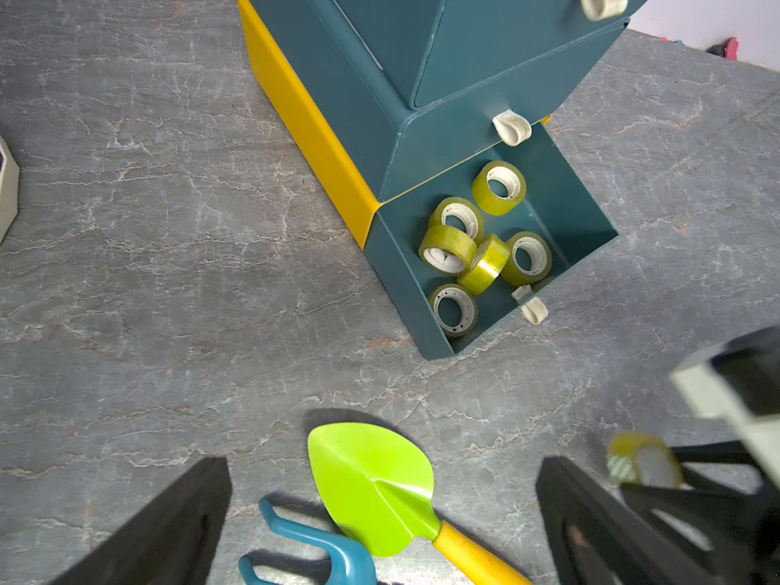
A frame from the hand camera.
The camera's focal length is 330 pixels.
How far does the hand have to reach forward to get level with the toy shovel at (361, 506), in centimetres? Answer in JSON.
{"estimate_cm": 8.0}
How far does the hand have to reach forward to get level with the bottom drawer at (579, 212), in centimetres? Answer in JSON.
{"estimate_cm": 23.1}
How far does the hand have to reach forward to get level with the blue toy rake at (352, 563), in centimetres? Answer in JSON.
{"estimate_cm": 5.0}
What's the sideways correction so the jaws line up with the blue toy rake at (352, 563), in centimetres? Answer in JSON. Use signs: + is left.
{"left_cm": 1.6}
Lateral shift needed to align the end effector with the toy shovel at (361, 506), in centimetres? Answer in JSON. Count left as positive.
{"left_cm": 1.1}
